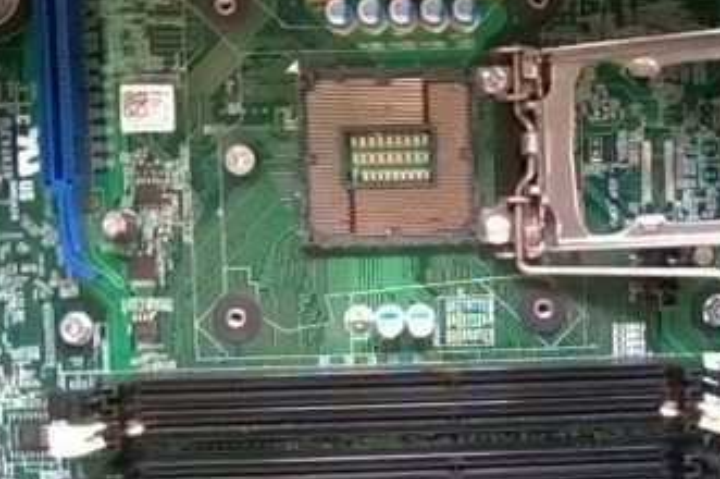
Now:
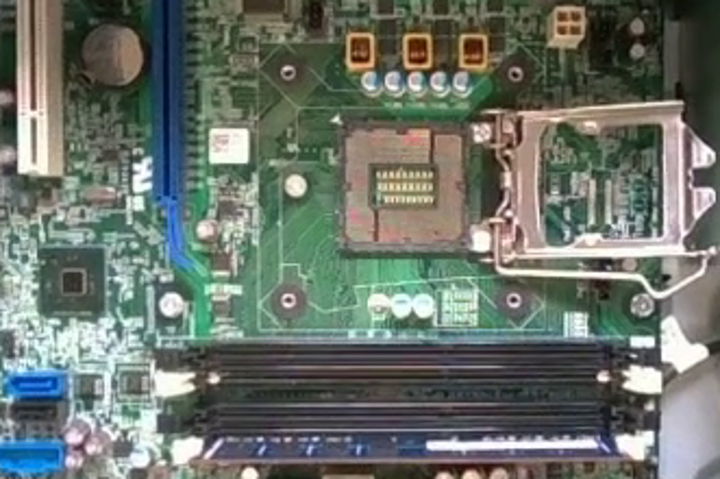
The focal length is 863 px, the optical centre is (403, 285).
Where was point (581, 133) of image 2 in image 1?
[632, 76]
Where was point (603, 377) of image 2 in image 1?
[669, 411]
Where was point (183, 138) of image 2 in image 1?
[83, 98]
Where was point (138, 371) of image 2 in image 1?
[34, 419]
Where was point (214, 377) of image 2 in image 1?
[135, 427]
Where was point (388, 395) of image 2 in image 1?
[375, 443]
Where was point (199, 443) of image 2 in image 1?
out of view
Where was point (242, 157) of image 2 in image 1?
[166, 123]
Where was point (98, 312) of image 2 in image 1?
out of view
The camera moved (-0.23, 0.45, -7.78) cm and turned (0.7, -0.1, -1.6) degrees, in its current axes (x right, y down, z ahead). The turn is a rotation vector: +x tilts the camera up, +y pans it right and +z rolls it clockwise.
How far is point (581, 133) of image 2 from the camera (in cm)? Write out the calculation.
Same point in image 1: (632, 76)
Lens distortion: small
With the camera's turn undone = (632, 76) rotated by (-0.7, 0.1, 1.6) degrees = (639, 94)
Disparity in x = 639 − 581 = 58 px
Pixels from centre = 639 − 403 = 236 px
Depth = (focal length × move right − pixels from centre × move ahead) ÷ disparity = (863 × (-0.23) − 236 × (-7.78)) ÷ 58 = (-198.49 − (-1836.08)) ÷ 58 = 1637.59 ÷ 58 = 28.2 cm
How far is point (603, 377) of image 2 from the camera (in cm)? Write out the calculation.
Same point in image 1: (669, 411)
Lens distortion: small
With the camera's turn undone = (669, 411) rotated by (-0.7, 0.1, 1.6) degrees = (667, 429)
Disparity in x = 667 − 603 = 64 px
Pixels from centre = 667 − 403 = 264 px
Depth = (focal length × move right − pixels from centre × move ahead) ÷ disparity = (863 × (-0.23) − 264 × (-7.78)) ÷ 64 = (-198.49 − (-2053.92)) ÷ 64 = 1855.43 ÷ 64 = 29.0 cm
